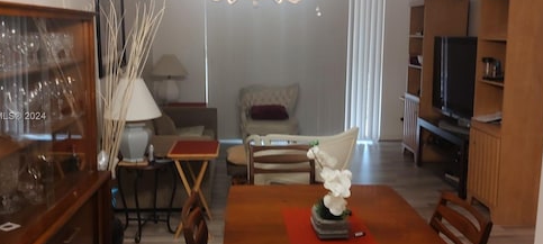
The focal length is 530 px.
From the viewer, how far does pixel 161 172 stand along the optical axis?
4.19 meters

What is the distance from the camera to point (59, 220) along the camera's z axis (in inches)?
90.1

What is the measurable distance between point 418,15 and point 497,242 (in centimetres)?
328

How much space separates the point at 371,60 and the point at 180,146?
154 inches

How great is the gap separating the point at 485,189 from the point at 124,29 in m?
3.64

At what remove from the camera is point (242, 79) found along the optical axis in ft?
23.6

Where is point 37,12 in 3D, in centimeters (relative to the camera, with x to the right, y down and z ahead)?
(-98, -46, 222)

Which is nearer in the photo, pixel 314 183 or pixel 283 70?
pixel 314 183

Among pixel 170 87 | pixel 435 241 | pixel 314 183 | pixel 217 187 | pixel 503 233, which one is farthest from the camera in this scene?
pixel 170 87

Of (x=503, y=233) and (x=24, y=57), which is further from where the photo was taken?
(x=503, y=233)

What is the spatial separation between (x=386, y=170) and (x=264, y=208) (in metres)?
3.67

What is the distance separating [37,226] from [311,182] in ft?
5.32

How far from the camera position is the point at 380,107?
288 inches

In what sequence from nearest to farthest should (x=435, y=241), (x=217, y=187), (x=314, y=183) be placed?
(x=435, y=241)
(x=314, y=183)
(x=217, y=187)

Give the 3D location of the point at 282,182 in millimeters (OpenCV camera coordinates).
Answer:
(82, 445, 3923)

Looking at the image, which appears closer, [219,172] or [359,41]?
[219,172]

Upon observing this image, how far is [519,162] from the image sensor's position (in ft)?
13.6

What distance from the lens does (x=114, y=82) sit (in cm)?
388

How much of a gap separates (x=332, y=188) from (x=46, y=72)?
148 centimetres

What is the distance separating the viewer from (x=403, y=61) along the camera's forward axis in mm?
7174

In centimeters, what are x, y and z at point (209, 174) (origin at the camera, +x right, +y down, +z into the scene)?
(-50, 43, 434)

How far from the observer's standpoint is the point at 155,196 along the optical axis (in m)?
4.14

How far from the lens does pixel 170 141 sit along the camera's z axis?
454 centimetres
